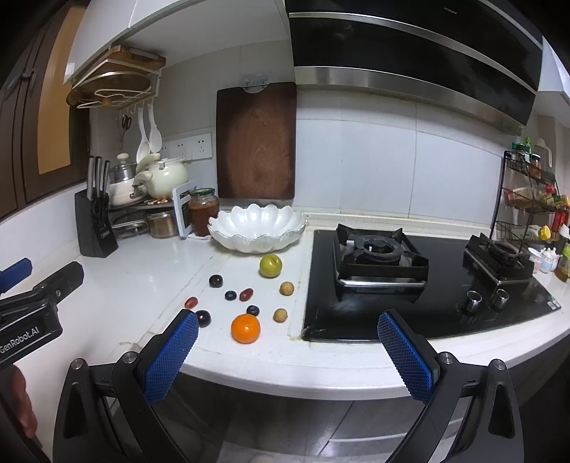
Give me the width of the green apple at (270, 265), please. Measure in inches. Format: JSON

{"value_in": 1.9}

What's the distance to the wooden cutting board at (257, 142) from the camera position? Measure in inches. Format: JSON

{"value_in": 25.3}

How far does the green apple at (270, 265) lie from the point of view of this shot? Measure in inches. Format: JSON

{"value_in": 17.7}

Which is the more distant of the black gas hob at (409, 281) and the white scalloped bowl at (257, 228)? Format: JSON

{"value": "white scalloped bowl"}

